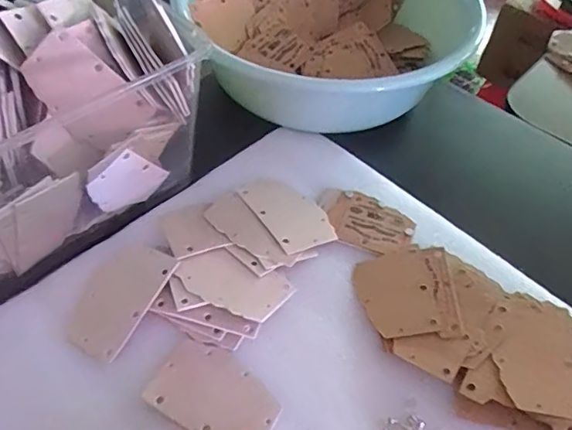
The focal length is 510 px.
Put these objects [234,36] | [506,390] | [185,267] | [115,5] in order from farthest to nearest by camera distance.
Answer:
[234,36] → [115,5] → [185,267] → [506,390]

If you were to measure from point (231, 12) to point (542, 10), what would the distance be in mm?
983

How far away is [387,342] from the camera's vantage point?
1.191 ft

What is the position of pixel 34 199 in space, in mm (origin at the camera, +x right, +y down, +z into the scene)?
(-170, -10, 345)

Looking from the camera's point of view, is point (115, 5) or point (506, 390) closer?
point (506, 390)

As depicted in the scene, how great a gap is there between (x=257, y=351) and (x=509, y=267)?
0.707 ft

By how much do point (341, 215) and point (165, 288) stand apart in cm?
16.0

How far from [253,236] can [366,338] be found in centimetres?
11.6

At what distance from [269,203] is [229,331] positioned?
12.0 cm

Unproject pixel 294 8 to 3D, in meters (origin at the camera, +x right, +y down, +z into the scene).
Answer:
(0.010, -0.233, 0.576)

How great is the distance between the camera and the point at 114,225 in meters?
0.431

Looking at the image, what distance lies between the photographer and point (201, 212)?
1.367 ft

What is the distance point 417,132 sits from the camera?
20.85 inches

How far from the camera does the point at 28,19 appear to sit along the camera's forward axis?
0.377 metres

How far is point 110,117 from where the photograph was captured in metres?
0.385

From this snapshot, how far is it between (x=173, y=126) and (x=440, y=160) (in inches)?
11.39

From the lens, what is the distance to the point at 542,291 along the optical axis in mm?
401

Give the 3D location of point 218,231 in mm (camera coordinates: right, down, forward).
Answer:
(-54, 13, 405)

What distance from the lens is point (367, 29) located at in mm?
576

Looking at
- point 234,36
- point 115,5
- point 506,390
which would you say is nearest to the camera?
point 506,390

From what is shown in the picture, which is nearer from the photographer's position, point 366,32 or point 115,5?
point 115,5

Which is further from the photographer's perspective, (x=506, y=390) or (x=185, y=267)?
(x=185, y=267)

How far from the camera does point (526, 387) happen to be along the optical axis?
32.8 cm
